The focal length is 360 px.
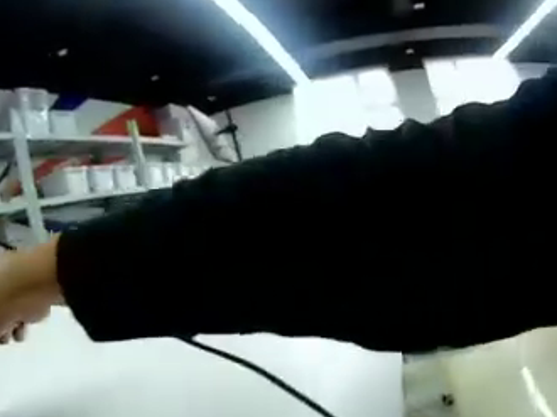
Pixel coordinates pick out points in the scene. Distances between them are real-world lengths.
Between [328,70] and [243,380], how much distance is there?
6101 mm

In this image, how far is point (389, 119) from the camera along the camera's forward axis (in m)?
5.554

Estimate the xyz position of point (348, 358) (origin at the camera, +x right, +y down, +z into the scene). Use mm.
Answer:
(74, 142, 326)

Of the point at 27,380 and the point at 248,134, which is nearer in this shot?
the point at 27,380

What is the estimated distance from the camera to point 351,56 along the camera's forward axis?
5569mm

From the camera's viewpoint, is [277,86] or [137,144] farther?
[277,86]

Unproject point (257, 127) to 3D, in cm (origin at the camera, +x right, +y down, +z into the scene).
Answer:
(-33.3, -147.0, 639.0)

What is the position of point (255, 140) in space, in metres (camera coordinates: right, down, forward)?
(-0.373, -1.218, 6.389)

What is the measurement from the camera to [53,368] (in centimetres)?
36.9

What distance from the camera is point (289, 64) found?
4.746 meters

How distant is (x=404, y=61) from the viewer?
17.581ft

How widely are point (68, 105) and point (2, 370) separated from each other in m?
4.410

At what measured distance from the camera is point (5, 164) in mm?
2807

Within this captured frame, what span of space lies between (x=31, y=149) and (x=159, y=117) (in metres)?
2.744

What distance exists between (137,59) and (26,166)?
2.228 m

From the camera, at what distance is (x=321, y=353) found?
34.7cm

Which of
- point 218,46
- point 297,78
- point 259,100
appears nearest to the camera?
point 218,46

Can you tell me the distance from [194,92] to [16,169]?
126.06 inches

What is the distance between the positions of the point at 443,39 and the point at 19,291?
6152mm

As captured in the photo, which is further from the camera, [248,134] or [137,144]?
[248,134]

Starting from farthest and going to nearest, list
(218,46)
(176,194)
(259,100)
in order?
1. (259,100)
2. (218,46)
3. (176,194)

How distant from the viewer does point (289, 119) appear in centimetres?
616.8

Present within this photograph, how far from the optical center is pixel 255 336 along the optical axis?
415 millimetres
